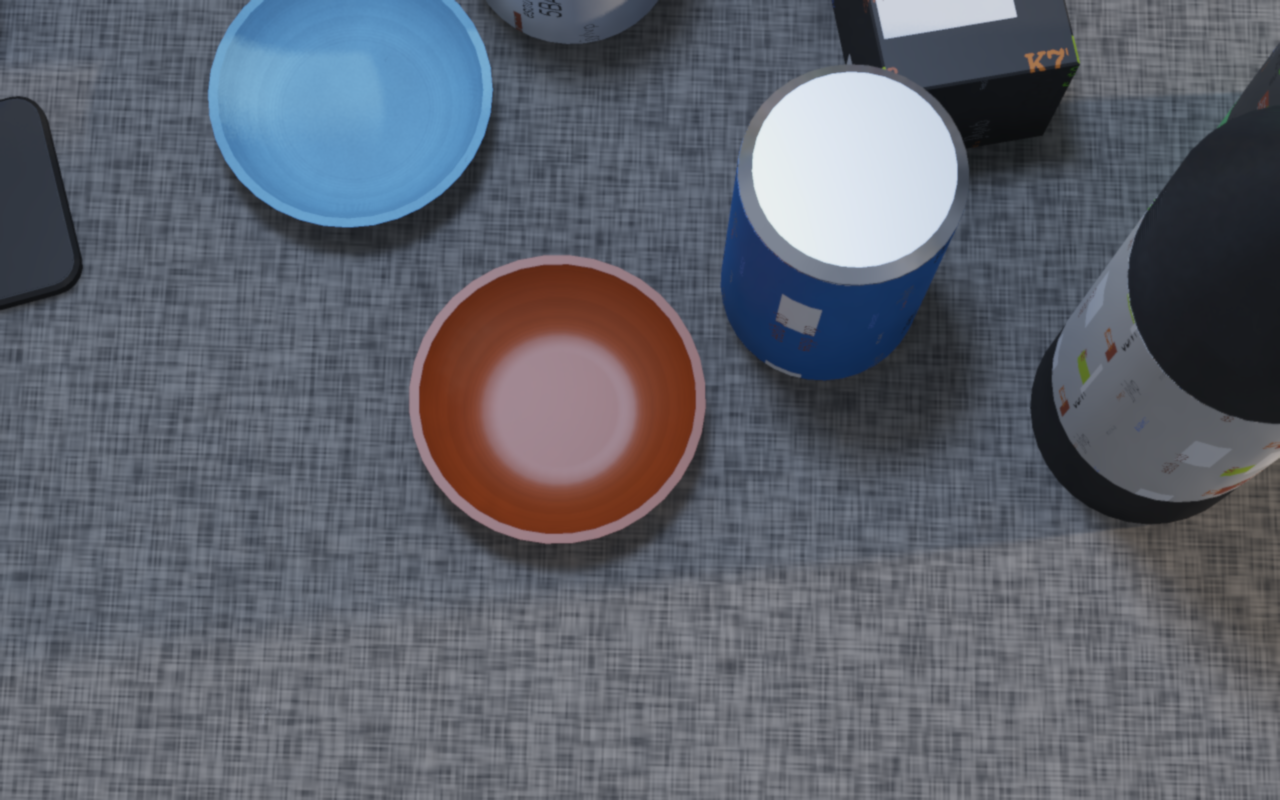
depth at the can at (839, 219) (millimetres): 649
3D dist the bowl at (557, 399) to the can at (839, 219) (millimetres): 146
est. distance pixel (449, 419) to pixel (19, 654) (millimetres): 157
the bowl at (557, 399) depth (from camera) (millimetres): 757
